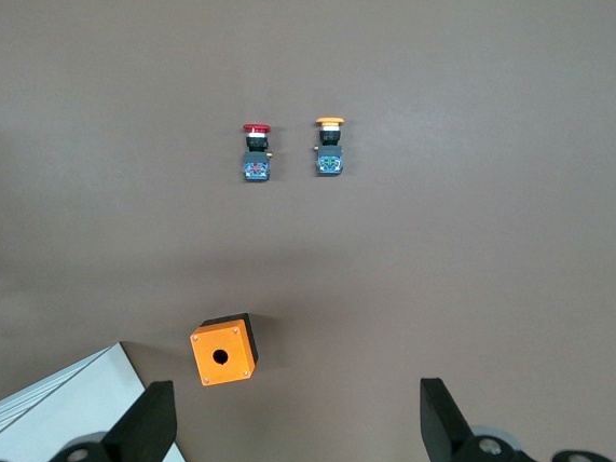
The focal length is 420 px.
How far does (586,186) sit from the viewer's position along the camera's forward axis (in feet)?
1.92

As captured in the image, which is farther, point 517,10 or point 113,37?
point 113,37

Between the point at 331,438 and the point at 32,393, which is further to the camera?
the point at 331,438

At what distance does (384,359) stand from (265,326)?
19.0 cm

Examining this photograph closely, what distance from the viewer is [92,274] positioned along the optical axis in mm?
654

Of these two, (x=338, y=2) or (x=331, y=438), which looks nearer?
(x=338, y=2)

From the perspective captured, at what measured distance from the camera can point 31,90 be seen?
0.63 metres

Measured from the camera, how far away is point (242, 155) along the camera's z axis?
61.6 centimetres

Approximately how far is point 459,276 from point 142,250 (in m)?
0.48

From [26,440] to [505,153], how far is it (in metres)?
0.68

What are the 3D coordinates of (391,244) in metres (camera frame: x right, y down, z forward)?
(0.124, 0.020, 0.617)

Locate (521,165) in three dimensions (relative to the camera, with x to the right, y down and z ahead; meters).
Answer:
(0.309, -0.094, 0.589)

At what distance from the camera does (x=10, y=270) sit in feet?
2.17

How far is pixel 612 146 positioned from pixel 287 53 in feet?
1.58

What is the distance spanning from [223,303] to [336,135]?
0.996 ft

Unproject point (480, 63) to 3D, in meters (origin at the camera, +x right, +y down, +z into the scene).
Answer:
(0.243, -0.236, 0.577)

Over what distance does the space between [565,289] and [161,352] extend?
628mm

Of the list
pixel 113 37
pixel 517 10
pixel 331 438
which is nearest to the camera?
pixel 517 10

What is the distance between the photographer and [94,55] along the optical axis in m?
0.61

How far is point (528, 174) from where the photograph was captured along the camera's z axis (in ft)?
1.94

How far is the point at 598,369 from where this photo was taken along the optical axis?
2.023ft

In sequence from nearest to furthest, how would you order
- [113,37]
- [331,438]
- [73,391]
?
[73,391], [113,37], [331,438]

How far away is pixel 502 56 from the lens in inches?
22.57
